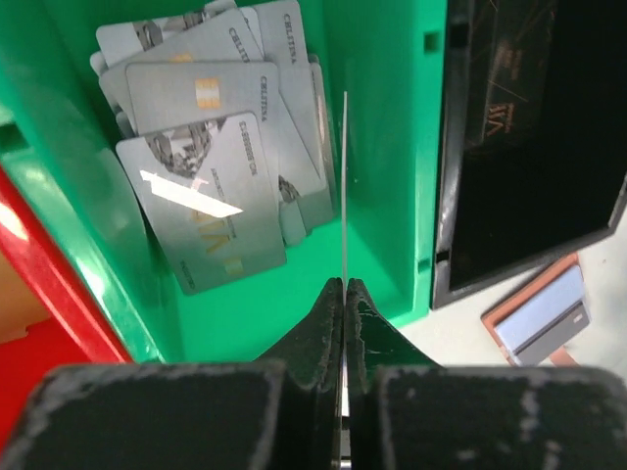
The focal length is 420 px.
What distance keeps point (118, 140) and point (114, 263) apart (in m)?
0.064

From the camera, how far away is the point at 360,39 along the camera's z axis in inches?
6.01

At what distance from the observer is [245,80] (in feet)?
0.541

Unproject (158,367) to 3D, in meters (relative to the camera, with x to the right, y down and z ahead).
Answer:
(-0.012, 0.011, 0.035)

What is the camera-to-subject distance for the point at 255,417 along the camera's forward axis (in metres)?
0.032

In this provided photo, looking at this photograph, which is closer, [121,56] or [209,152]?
[121,56]

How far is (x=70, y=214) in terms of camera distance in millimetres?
116

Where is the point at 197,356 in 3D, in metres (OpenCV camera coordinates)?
(-0.050, 0.053, 0.188)

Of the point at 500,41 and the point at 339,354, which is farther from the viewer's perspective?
the point at 500,41

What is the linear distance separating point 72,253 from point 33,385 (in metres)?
0.108

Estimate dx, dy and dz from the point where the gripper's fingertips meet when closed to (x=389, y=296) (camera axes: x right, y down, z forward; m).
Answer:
(0.024, 0.010, 0.047)

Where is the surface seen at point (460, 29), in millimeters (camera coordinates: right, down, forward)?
(45, -62, 124)

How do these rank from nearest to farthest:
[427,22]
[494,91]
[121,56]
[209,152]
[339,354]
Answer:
[339,354]
[427,22]
[121,56]
[209,152]
[494,91]

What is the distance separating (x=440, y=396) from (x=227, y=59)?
15.5 cm

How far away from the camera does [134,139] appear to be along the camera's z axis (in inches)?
6.49

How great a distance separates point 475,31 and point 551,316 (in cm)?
31.4

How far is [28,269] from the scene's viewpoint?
120 mm

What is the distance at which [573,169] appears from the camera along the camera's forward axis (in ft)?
0.708

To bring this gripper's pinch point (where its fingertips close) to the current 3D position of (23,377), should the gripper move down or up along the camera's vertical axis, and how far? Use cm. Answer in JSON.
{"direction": "down", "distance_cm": 4.4}

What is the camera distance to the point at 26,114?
0.333ft

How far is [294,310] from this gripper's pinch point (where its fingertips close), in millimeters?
59

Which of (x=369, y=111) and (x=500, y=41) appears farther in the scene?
(x=500, y=41)

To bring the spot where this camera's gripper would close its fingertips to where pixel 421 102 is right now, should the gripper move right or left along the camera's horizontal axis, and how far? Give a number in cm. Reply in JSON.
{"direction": "right", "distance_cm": 2.3}

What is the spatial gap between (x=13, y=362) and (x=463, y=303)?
300 millimetres

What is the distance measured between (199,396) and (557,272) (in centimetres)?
39.6

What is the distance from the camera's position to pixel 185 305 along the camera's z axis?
209 mm

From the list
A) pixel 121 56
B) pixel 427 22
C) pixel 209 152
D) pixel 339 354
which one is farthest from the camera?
pixel 209 152
